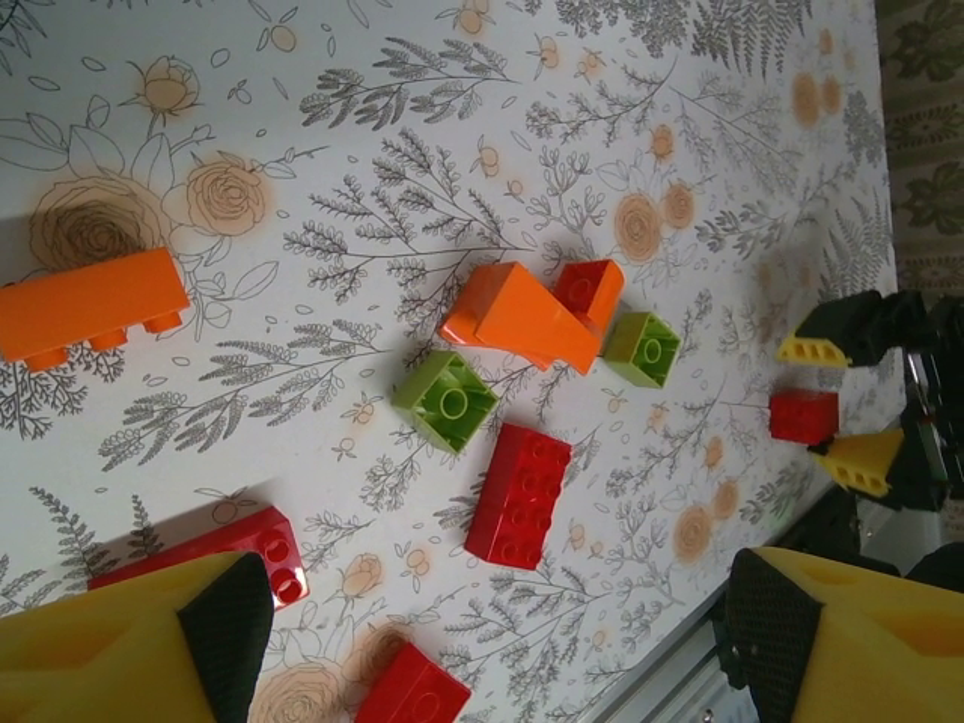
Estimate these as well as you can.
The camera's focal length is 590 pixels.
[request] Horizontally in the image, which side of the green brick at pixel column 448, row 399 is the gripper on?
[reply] right
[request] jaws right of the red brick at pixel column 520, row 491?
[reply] no
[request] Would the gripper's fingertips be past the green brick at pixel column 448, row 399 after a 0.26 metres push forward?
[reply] yes
